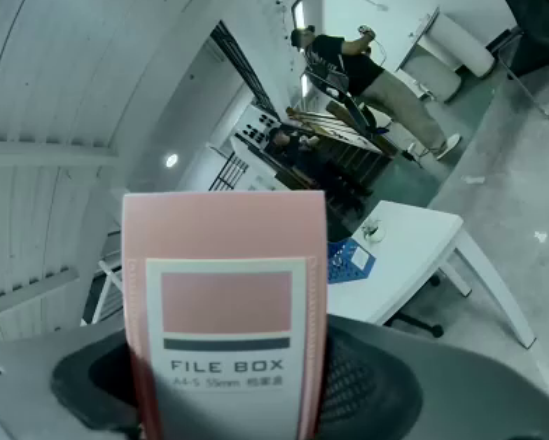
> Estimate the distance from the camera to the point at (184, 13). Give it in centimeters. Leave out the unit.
125
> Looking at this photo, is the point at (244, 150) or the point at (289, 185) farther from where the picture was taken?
point at (244, 150)
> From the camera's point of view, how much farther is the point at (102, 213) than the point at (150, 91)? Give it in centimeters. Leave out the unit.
39
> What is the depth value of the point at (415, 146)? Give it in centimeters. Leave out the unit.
261
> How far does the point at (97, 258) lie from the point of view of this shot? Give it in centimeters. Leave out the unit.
214
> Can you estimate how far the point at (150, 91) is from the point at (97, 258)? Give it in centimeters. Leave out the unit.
216
